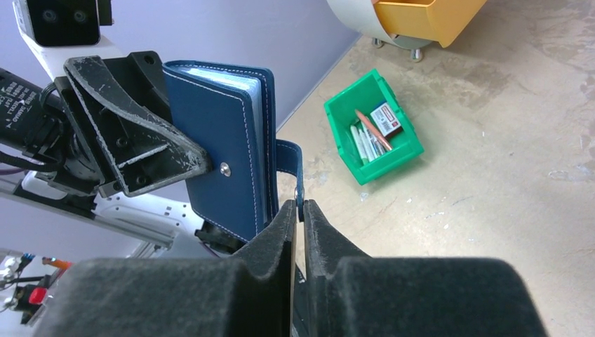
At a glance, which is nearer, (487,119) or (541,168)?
(541,168)

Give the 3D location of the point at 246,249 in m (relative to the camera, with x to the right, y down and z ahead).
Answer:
(-0.016, 0.021, 0.086)

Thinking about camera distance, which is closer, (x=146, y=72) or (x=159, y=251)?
(x=146, y=72)

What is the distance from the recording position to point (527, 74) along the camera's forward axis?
1.524ft

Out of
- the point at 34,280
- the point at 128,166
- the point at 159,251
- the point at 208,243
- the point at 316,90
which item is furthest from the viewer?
the point at 34,280

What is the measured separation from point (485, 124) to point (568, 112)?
9.9 centimetres

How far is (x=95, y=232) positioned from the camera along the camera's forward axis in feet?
3.070

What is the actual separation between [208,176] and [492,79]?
1.653ft

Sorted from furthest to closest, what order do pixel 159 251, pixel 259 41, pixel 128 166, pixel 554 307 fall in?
pixel 159 251, pixel 259 41, pixel 554 307, pixel 128 166

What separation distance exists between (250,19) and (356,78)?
0.274m

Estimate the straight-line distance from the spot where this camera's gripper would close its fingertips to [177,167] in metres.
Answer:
0.095

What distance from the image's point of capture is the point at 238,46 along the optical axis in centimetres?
69.9

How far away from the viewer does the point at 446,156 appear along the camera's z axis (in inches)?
19.15

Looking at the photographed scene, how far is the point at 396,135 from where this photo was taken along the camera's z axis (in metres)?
0.558

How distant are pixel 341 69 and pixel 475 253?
1.707ft

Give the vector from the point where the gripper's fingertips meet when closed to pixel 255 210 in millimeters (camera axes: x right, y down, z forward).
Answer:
(-26, 7, 29)

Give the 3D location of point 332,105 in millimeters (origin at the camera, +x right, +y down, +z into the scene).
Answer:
(58, -133, 598)

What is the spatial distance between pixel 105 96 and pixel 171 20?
508 mm

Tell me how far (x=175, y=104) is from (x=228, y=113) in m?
0.047

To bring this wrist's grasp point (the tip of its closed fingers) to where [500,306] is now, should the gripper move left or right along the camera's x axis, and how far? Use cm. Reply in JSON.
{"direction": "right", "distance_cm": 2.2}

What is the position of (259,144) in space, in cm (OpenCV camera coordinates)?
(-2.2, -1.5, 15.7)

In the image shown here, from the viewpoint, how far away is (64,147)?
27.2 cm

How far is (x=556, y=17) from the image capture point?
476mm

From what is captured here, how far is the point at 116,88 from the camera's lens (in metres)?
0.205

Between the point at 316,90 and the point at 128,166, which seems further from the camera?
the point at 316,90

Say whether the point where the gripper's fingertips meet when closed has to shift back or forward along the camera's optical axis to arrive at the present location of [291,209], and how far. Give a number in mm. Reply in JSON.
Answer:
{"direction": "back", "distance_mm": 24}

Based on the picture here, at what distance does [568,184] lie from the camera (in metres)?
0.373
